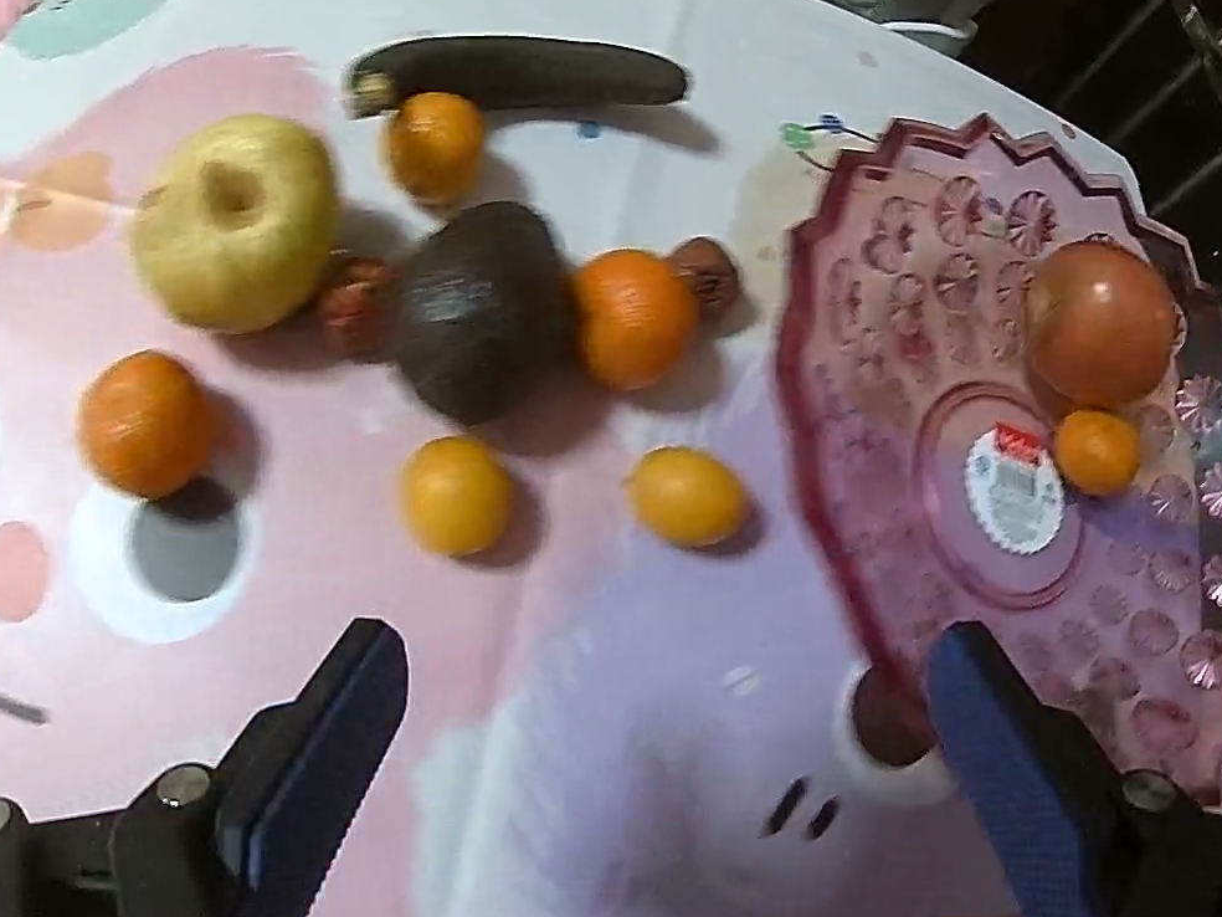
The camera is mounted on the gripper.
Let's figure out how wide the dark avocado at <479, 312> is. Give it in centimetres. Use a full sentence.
To grasp the dark avocado at <479, 312>, the gripper must open about 5.9 cm.
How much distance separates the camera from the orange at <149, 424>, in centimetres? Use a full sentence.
From the lens, the orange at <149, 424> is about 18.6 cm away.
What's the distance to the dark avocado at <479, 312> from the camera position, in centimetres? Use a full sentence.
The camera sees the dark avocado at <479, 312> at a depth of 20.9 cm.
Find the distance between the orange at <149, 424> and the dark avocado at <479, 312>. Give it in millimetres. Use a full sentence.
The 3D distance between the orange at <149, 424> and the dark avocado at <479, 312> comes to 104 mm.
